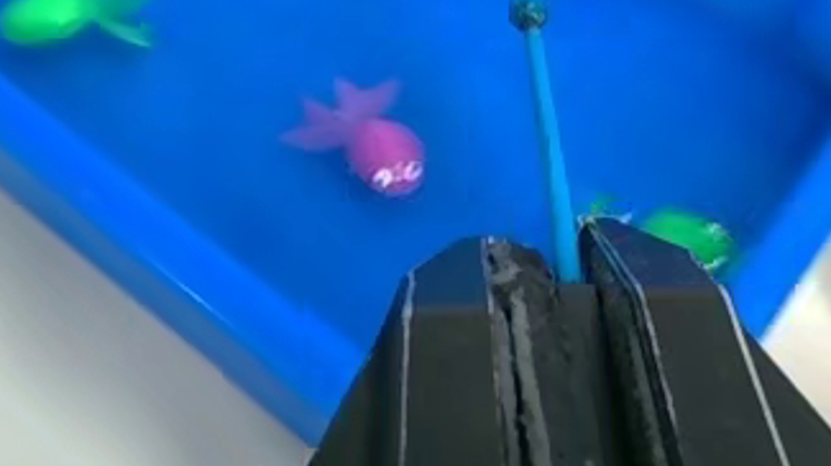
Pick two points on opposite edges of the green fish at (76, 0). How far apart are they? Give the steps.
Physical size: about 3.2 cm
Endpoints: (16, 0), (144, 0)
Size in pixels = 144 - 16 = 128 px
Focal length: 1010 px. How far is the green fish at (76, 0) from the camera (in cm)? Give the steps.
Depth = focal length * physical size / size in pixels = 1010 * 3.2 / 128 = 25.2 cm
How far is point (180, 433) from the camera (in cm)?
21.9
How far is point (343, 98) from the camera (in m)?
0.254
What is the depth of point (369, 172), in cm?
23.9
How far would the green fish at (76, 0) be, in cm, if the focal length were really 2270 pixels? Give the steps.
Depth = focal length * physical size / size in pixels = 2270 * 3.2 / 128 = 56.8 cm
